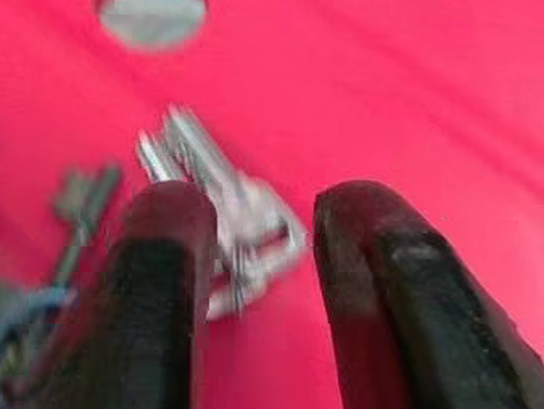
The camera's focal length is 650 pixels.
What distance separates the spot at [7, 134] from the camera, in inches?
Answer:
6.2
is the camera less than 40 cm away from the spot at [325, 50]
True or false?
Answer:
True
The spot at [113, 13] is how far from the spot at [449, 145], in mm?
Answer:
98
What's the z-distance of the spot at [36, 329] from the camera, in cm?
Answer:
12.8
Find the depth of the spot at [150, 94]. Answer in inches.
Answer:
6.4
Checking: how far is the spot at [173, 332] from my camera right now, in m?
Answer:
0.062
